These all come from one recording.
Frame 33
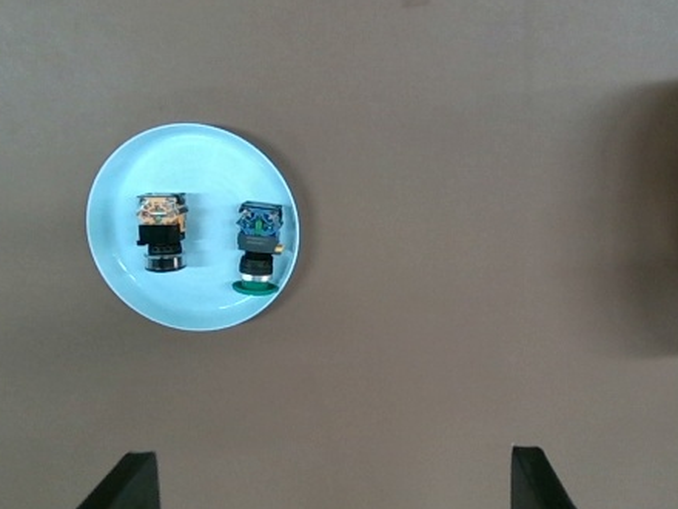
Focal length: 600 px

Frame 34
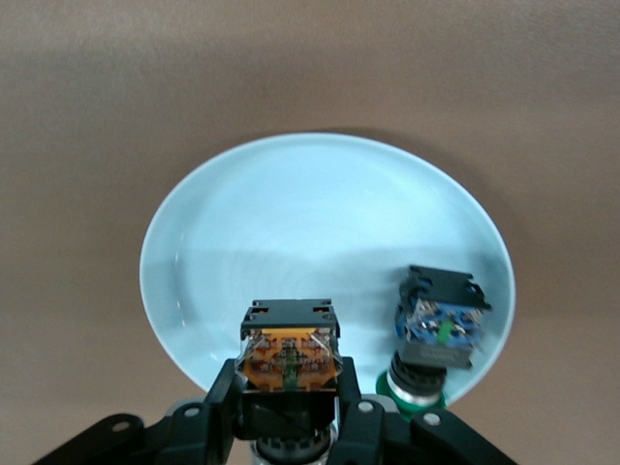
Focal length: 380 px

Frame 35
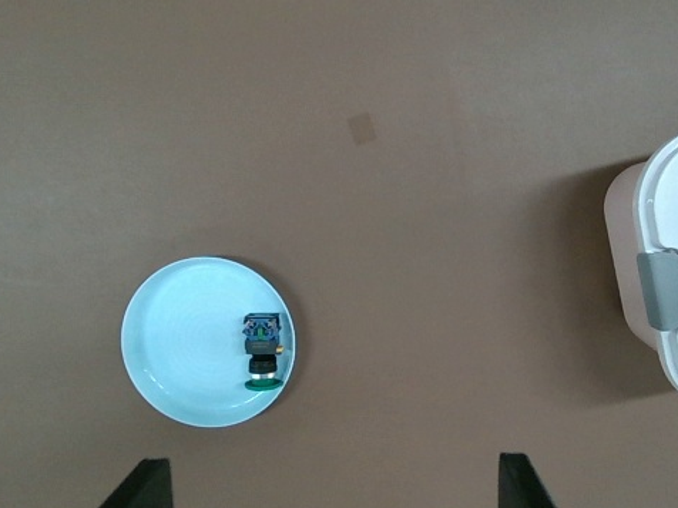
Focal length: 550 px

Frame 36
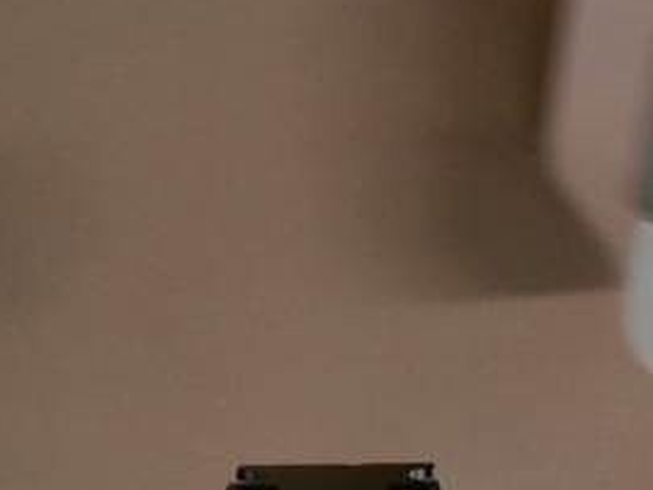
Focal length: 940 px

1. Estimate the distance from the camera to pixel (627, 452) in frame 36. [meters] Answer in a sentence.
The photo places pixel (627, 452) in frame 36 at a depth of 0.582 m.
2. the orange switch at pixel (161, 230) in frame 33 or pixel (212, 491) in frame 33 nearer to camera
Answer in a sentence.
Looking at the orange switch at pixel (161, 230) in frame 33 and pixel (212, 491) in frame 33, what sits nearer the lens is the orange switch at pixel (161, 230) in frame 33.
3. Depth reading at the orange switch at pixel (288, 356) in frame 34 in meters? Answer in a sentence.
Measured from the camera, the orange switch at pixel (288, 356) in frame 34 is 0.138 m away.
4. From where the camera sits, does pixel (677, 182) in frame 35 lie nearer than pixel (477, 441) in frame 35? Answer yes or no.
yes
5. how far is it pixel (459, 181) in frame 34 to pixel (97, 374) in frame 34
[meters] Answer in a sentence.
The 3D distance between pixel (459, 181) in frame 34 and pixel (97, 374) in frame 34 comes to 0.262 m.
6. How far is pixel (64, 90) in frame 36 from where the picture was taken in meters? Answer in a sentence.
Relative to the camera, pixel (64, 90) in frame 36 sits at a depth of 0.399 m.
